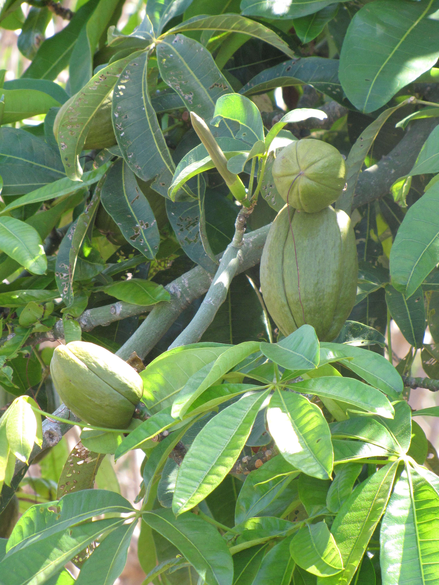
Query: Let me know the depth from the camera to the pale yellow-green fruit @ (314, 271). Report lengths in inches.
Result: 22.7 inches
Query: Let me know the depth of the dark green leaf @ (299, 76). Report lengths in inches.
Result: 29.6 inches
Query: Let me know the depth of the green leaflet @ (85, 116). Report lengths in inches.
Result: 27.3 inches
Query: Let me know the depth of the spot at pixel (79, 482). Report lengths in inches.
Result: 24.3 inches
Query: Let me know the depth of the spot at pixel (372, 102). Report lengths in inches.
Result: 25.1 inches
